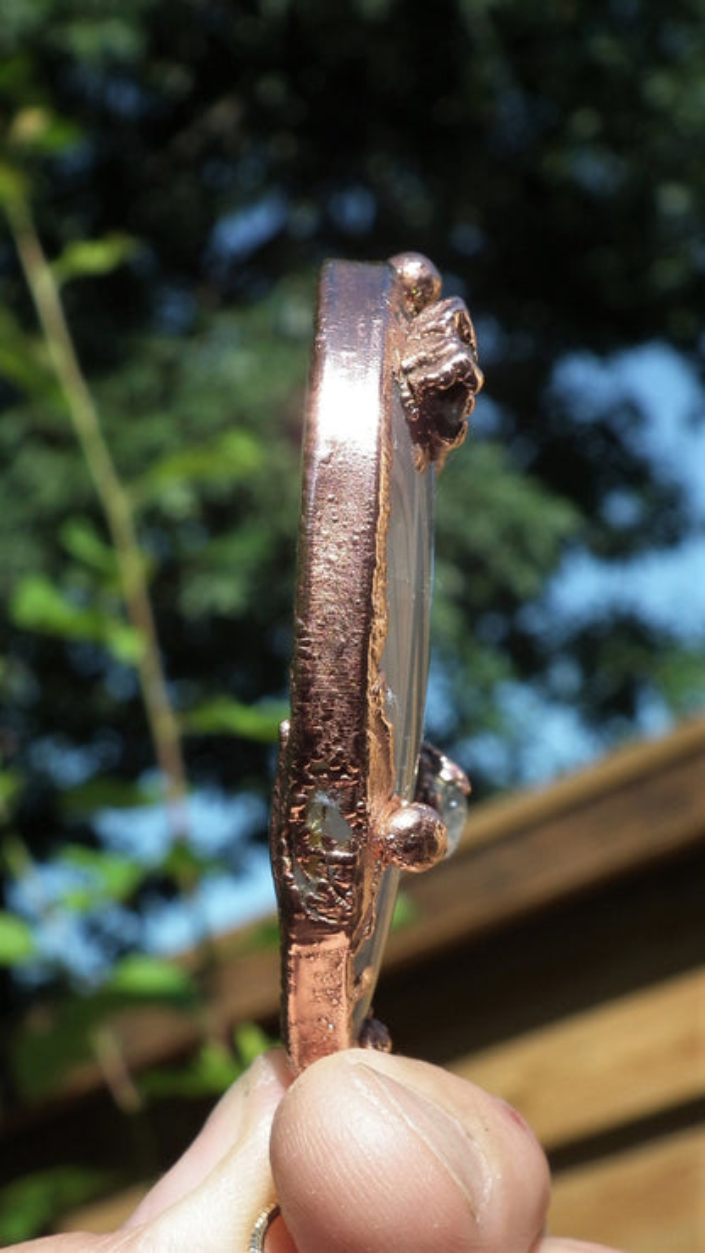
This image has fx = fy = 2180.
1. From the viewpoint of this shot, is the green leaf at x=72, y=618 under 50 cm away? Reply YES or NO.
NO
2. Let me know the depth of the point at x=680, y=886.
83.8 cm
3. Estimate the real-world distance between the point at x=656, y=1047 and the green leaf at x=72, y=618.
29.1 cm
